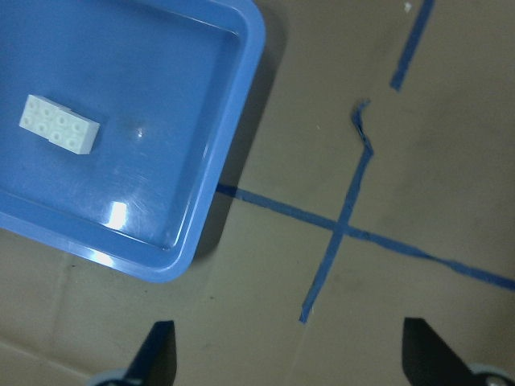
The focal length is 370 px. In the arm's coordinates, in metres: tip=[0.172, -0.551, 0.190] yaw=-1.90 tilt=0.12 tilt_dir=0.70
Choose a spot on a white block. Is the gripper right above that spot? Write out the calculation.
White block: pixel (49, 120)
Going straight down, the gripper lands at: (294, 243)
Offset right in the image ~ -0.224 m
Offset up in the image ~ 0.120 m
Image right, in the arm's axes = (cos(yaw), sin(yaw)) = (cos(-1.90), sin(-1.90)) = (-0.323, -0.946)
Image up, in the arm's axes = (-sin(yaw), cos(yaw)) = (0.946, -0.323)
Move = offset right * image right + offset up * image up = -0.224 * (-0.323, -0.946) + 0.120 * (0.946, -0.323) = (0.186, 0.173) m
Goal = tip + move = (0.172, -0.551) + (0.186, 0.173) = (0.358, -0.378) m
Length of the move = sqrt(0.186**2 + 0.173**2) = 0.254 m
Lined up (within 0.02 m)? 0.254 >= 0.02, so no
